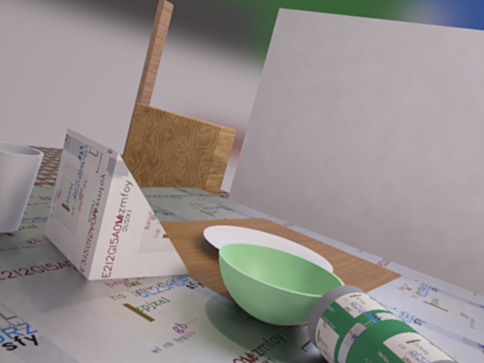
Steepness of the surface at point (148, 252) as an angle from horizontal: 90 degrees
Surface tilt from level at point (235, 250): 75 degrees
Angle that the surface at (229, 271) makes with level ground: 73 degrees
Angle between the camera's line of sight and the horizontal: 7 degrees
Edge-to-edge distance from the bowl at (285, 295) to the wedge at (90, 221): 4.9 centimetres
